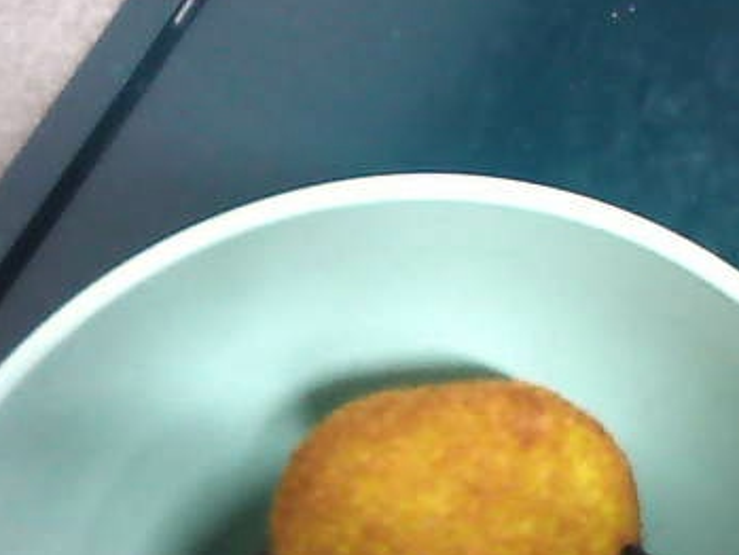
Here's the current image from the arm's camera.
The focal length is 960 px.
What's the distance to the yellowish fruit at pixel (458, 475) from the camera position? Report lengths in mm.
109mm

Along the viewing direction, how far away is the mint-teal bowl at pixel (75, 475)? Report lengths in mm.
130mm

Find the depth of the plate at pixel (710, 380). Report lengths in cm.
12.0cm

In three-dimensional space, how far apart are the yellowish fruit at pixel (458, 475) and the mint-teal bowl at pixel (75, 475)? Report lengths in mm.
54mm

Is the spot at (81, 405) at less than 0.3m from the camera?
Yes

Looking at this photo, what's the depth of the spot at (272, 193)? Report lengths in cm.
18.5cm

